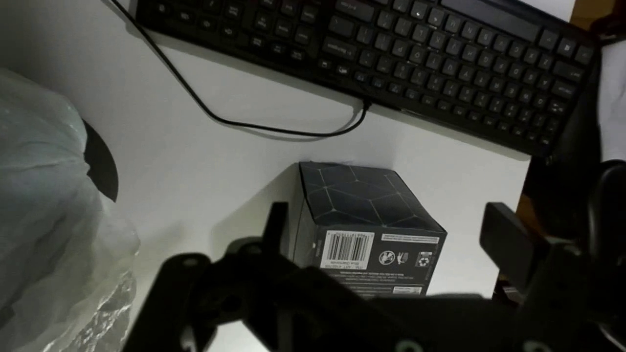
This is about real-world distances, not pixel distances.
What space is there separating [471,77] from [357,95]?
12.1 cm

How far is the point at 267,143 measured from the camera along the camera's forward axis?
0.386 meters

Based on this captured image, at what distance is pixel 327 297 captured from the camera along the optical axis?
87mm

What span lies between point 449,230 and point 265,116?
27.2 cm

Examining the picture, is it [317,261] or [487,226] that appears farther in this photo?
[317,261]

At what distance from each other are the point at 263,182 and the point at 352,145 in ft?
0.350

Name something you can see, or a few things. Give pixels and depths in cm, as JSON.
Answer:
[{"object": "box", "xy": [364, 196], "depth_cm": 33.4}]

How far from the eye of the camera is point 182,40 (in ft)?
1.056

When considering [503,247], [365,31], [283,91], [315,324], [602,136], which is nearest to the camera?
[315,324]

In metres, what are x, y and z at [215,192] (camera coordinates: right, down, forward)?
(-0.110, 0.017, 0.399)

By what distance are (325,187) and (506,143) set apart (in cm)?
21.7

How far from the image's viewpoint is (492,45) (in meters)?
0.362

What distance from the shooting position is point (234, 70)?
355mm

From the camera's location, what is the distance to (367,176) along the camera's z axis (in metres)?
0.379

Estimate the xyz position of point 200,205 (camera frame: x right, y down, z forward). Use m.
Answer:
(-0.128, 0.031, 0.402)

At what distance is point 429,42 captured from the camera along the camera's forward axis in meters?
0.348

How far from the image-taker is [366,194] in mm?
337

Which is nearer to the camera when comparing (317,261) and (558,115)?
(317,261)
